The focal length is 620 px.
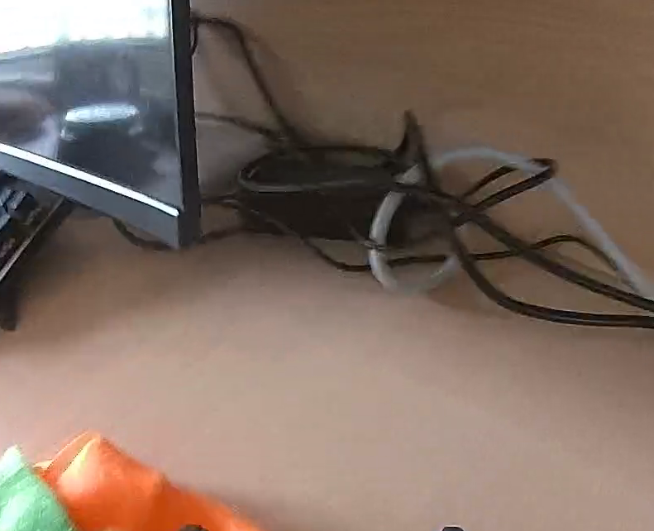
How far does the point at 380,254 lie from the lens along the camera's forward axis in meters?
0.350

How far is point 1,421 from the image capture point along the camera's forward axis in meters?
0.267

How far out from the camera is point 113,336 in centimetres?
31.8

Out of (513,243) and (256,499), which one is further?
(513,243)

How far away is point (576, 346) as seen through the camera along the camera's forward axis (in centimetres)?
29.3

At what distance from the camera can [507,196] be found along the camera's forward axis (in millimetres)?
346

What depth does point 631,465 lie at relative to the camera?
0.228 m

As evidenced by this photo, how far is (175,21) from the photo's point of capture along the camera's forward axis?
8.40 inches

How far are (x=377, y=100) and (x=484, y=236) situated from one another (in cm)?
10.7

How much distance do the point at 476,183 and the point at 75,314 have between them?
24.6 centimetres

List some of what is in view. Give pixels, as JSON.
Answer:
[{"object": "curved monitor", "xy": [6, 16]}]

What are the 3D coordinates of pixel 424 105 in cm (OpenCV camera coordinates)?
(5.8, -9.8, 36.2)

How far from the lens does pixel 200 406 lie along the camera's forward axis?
0.272 metres

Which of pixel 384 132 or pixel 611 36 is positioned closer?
pixel 611 36

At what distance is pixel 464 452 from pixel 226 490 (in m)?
0.099

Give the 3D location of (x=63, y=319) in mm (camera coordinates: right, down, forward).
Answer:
(-153, 26, 336)

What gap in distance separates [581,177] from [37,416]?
1.025ft
